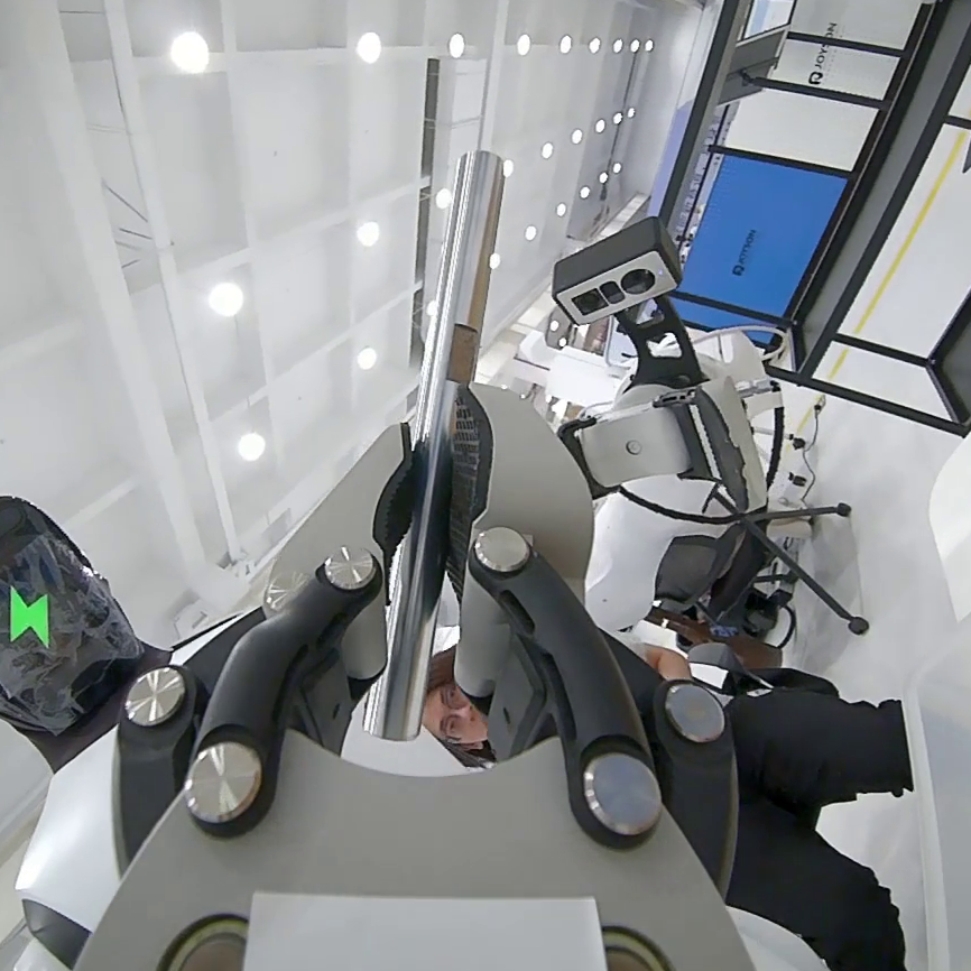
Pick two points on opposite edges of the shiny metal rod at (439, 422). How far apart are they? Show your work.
True size ≈ 13.5 cm
Endpoints: (390, 737), (483, 152)
Apparent size = √((483 - 390)² + (737 - 152)²) = 592 px
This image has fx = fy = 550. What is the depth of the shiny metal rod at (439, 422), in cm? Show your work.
Distance = focal length × true size / apparent size = 550 × 13.5 / 592 = 12.5 cm
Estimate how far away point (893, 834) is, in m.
1.277
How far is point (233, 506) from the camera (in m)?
4.298
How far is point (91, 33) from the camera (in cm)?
271.4
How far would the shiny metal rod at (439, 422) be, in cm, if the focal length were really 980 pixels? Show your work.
Distance = focal length × true size / apparent size = 980 × 13.5 / 592 = 22.3 cm
